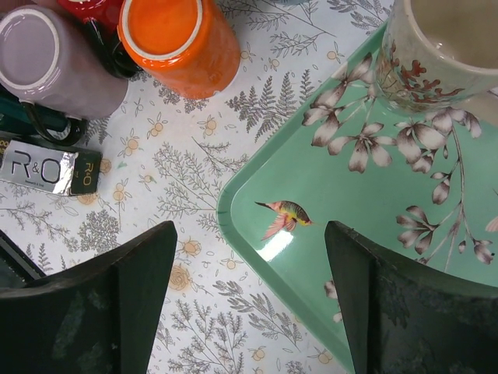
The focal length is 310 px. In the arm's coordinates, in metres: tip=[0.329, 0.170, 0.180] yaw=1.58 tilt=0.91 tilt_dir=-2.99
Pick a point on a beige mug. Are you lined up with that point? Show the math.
Beige mug: at (436, 64)
Going straight down, the gripper lands at: (279, 213)
Error right in the image ≈ 0.098 m
Error up in the image ≈ 0.086 m
Image right, in the arm's axes = (cos(yaw), sin(yaw)) = (cos(1.58), sin(1.58)) = (-0.009, 1.000)
Image up, in the arm's axes = (-sin(yaw), cos(yaw)) = (-1.000, -0.009)
Move = error right · image right + error up · image up = 0.098 · (-0.009, 1.000) + 0.086 · (-1.000, -0.009) = (-0.087, 0.097) m
Goal = tip + move = (0.329, 0.170) + (-0.087, 0.097) = (0.242, 0.267) m
Length of the move = √((-0.087)² + 0.097²) = 0.130 m
Lined up (within 0.02 m)? 0.130 ≥ 0.02, so no
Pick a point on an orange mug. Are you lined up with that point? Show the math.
Orange mug: at (182, 40)
Going straight down, the gripper lands at: (279, 213)
Error right in the image ≈ -0.068 m
Error up in the image ≈ 0.141 m
Image right, in the arm's axes = (cos(yaw), sin(yaw)) = (cos(1.58), sin(1.58)) = (-0.009, 1.000)
Image up, in the arm's axes = (-sin(yaw), cos(yaw)) = (-1.000, -0.009)
Move = error right · image right + error up · image up = -0.068 · (-0.009, 1.000) + 0.141 · (-1.000, -0.009) = (-0.140, -0.069) m
Goal = tip + move = (0.329, 0.170) + (-0.140, -0.069) = (0.189, 0.101) m
Length of the move = √((-0.140)² + (-0.069)²) = 0.156 m
Lined up (within 0.02 m)? 0.156 ≥ 0.02, so no
